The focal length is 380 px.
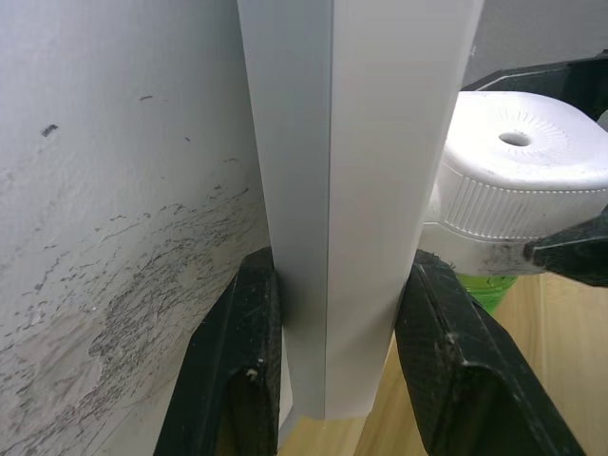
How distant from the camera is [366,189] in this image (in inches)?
2.42

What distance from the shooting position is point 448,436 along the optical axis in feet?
0.215

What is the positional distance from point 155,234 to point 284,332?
39mm

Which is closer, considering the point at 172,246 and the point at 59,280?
the point at 59,280

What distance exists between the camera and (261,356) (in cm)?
6.1

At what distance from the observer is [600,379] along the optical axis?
0.339 metres

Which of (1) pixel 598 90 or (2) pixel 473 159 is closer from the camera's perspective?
(2) pixel 473 159

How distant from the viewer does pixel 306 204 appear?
0.212ft

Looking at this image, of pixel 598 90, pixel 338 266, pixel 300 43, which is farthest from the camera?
pixel 598 90

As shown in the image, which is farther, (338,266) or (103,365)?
(103,365)

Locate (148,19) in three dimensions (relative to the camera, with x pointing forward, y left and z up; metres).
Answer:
(0.068, 0.028, 0.038)

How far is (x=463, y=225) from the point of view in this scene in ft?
0.319

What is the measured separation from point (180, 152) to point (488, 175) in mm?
72

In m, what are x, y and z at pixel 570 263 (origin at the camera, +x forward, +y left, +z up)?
(0.082, -0.059, -0.008)

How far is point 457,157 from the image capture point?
9.5cm

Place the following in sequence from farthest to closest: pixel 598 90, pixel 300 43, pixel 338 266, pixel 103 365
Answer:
pixel 598 90 → pixel 103 365 → pixel 338 266 → pixel 300 43

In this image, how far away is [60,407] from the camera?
3.41 inches

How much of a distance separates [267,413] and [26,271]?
5.0 centimetres

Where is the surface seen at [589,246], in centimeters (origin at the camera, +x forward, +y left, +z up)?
(8.0, -6.2, -0.4)

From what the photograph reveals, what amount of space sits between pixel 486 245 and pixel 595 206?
0.084 ft

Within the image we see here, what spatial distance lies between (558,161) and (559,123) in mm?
21

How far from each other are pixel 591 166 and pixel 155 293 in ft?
0.368

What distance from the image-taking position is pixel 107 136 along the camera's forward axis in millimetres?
70
